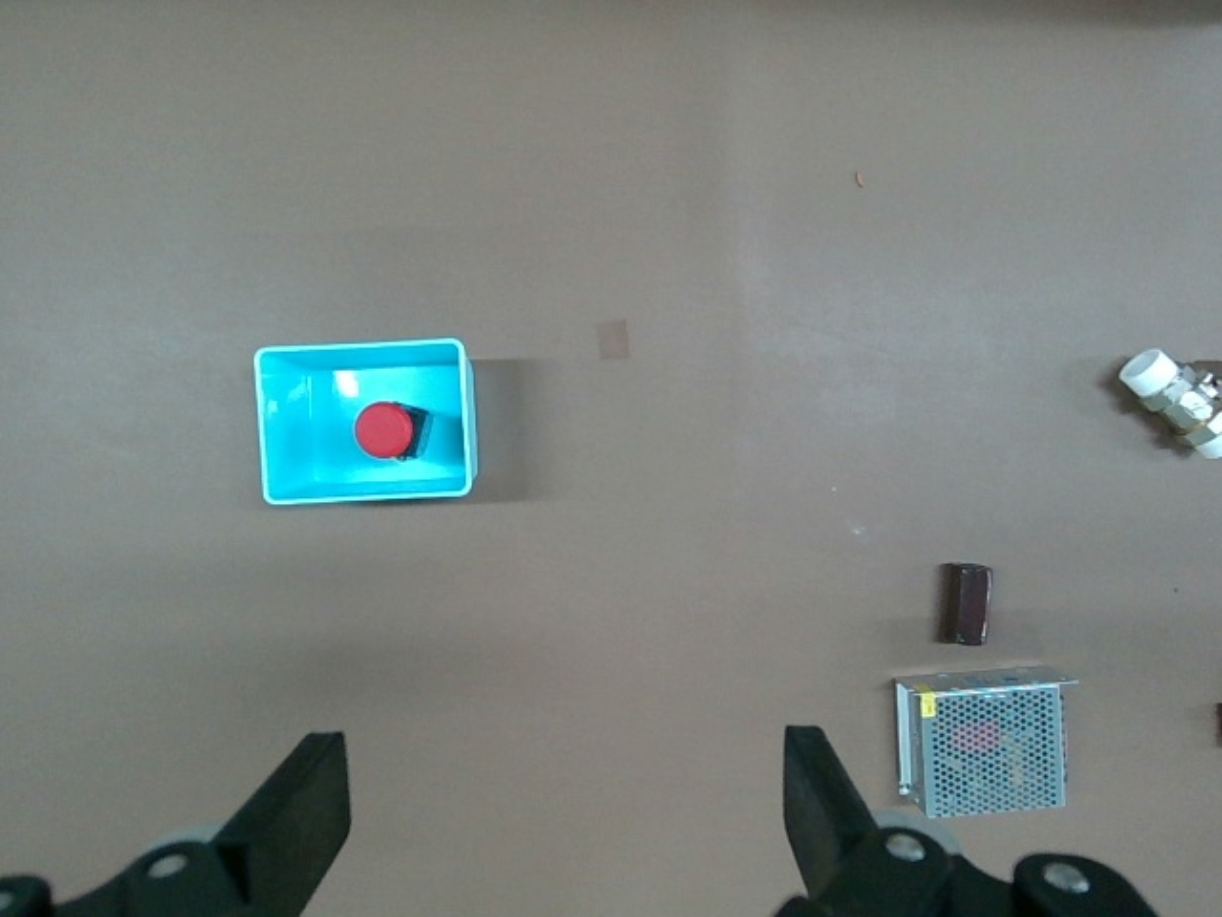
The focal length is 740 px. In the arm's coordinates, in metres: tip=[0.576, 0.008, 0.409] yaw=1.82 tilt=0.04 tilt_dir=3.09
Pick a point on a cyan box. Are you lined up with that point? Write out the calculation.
Cyan box: pixel (363, 350)
Where the gripper would land: (599, 518)
Gap right in the picture ≈ -0.159 m
Gap up in the picture ≈ 0.129 m
Picture right, in the arm's axes = (cos(yaw), sin(yaw)) = (cos(1.82), sin(1.82)) = (-0.247, 0.969)
Picture up, in the arm's axes = (-sin(yaw), cos(yaw)) = (-0.969, -0.247)
Move = gap right × picture right + gap up × picture up = -0.159 × (-0.247, 0.969) + 0.129 × (-0.969, -0.247) = (-0.086, -0.186) m
Target = tip + move = (0.576, 0.008) + (-0.086, -0.186) = (0.490, -0.178) m
Distance to move = √((-0.086)² + (-0.186)²) = 0.205 m
Lined up (within 0.02 m)? 0.205 ≥ 0.02, so no
